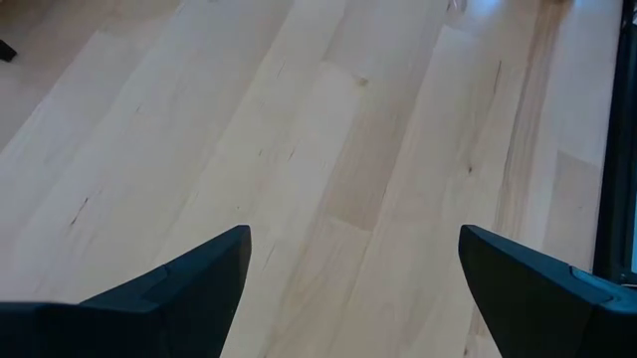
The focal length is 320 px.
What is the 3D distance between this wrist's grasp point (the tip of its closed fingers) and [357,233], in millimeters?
145

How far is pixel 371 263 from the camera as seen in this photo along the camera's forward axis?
24.7 cm

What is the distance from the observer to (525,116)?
302mm

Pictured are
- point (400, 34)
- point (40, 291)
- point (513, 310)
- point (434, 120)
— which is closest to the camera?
point (513, 310)

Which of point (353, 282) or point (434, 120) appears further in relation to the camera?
point (434, 120)

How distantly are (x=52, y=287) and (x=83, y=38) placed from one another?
20.3 centimetres

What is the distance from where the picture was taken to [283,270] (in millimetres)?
238

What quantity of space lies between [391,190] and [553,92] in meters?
0.202

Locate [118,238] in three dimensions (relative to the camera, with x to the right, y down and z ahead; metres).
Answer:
(-0.146, 0.040, 0.231)

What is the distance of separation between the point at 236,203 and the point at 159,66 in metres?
0.138

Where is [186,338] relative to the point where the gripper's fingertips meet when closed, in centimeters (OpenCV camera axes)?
(-3.9, 1.4, -4.2)

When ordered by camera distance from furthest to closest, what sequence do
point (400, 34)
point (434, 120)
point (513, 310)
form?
point (400, 34) > point (434, 120) > point (513, 310)

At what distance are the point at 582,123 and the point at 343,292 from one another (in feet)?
0.927

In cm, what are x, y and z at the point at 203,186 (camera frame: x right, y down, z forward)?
(-9.1, 0.3, 24.8)

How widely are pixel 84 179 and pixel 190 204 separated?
8.1 cm

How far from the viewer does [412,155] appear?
0.276 metres

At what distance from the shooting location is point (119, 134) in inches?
9.92

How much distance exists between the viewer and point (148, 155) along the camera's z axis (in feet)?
0.821

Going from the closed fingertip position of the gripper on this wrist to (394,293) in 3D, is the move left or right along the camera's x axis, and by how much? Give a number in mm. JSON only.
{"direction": "right", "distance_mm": 45}

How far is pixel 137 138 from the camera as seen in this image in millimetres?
253

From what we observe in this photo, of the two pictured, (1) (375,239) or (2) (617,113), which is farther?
(2) (617,113)

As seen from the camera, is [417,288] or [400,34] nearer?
[417,288]

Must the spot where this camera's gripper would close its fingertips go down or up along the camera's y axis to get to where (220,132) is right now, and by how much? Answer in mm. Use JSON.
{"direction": "up", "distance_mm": 60}

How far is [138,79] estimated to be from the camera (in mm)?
267

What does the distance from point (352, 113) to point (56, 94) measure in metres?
0.241

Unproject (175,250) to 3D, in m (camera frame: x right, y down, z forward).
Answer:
(-0.106, 0.049, 0.233)

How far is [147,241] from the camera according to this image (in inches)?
9.16
